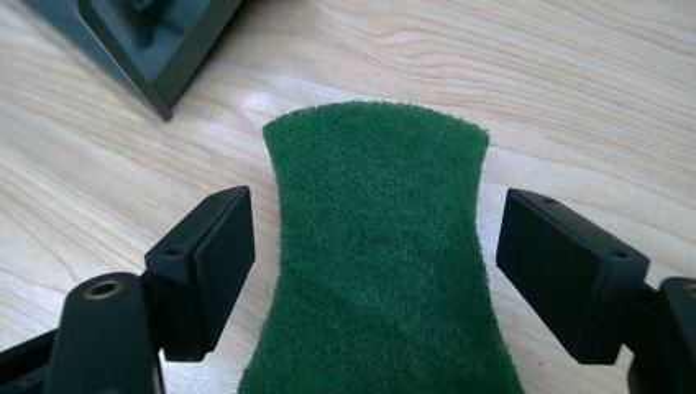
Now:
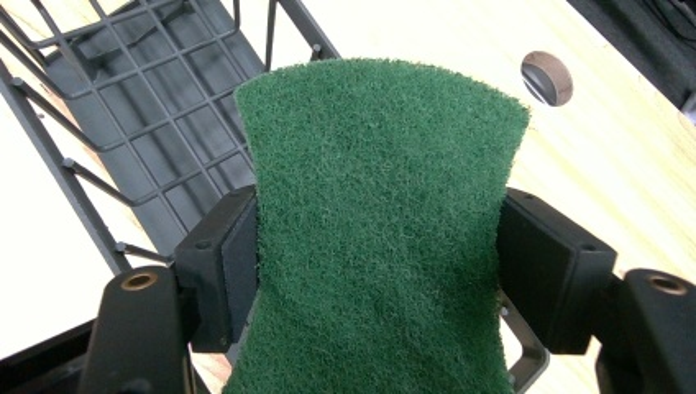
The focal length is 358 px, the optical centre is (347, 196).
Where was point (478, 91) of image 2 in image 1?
moved
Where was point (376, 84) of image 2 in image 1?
moved
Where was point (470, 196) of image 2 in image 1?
moved
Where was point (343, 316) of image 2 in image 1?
moved
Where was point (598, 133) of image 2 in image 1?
out of view
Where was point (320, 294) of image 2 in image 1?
moved
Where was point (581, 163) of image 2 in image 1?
out of view
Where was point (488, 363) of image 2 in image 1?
on the gripper
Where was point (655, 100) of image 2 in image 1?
out of view
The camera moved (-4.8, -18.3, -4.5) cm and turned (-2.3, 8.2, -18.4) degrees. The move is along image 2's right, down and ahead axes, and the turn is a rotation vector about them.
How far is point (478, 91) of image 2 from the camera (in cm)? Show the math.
In image 1: it moved, so can't triangulate
Depth ~ 8.2 cm
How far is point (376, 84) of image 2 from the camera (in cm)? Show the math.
In image 1: it moved, so can't triangulate
Depth ~ 8.0 cm
